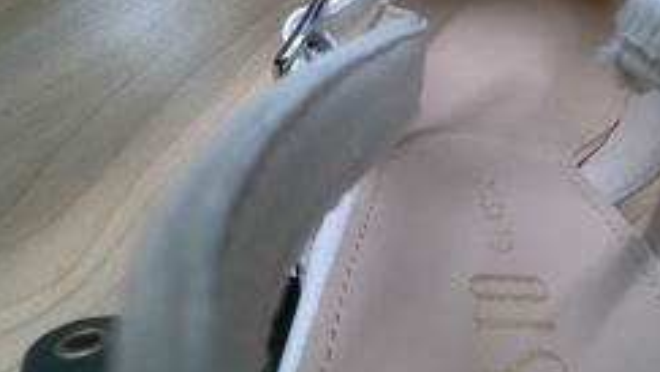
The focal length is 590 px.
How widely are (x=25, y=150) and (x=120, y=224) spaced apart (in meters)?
0.04

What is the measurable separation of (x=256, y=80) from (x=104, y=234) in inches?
2.27

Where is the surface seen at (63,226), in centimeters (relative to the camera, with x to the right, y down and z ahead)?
(-5.9, 0.9, 14.2)

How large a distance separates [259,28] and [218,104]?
3.2cm

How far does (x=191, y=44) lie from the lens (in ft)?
0.58

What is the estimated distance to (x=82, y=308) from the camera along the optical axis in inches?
5.10

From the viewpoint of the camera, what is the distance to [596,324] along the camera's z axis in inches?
2.31

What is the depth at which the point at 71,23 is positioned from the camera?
0.18 meters

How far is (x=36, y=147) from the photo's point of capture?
156 mm

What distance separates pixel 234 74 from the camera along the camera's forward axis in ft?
0.56

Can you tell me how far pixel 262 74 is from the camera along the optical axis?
17.0 cm

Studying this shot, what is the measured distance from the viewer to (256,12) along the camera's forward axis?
18.6cm

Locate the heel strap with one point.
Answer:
[251, 253]

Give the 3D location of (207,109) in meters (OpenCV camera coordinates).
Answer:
(-0.032, -0.020, 0.162)
